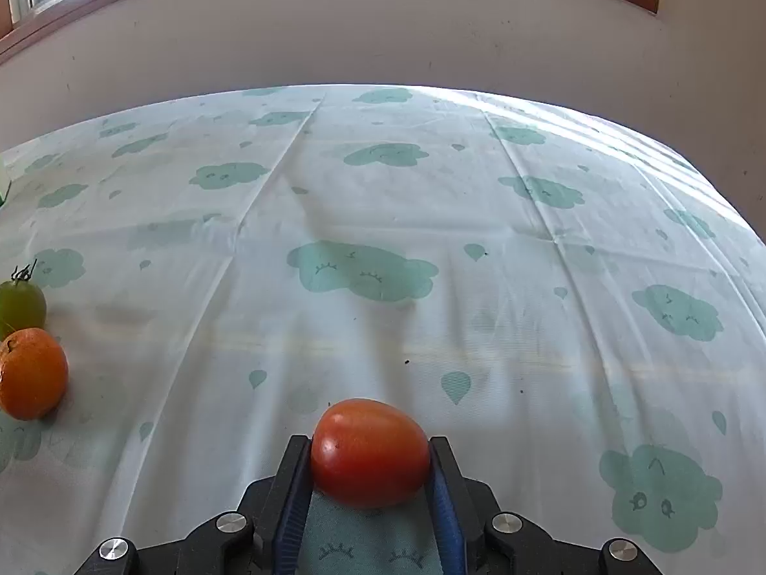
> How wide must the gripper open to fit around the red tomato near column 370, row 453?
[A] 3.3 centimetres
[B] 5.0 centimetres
[A]
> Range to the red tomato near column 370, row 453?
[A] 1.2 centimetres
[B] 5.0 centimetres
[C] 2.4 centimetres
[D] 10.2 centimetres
[D]
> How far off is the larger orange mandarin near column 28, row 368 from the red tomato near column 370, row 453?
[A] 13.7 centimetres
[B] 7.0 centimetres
[A]
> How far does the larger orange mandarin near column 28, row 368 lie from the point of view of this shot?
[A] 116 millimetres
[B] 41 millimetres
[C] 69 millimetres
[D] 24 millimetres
[A]
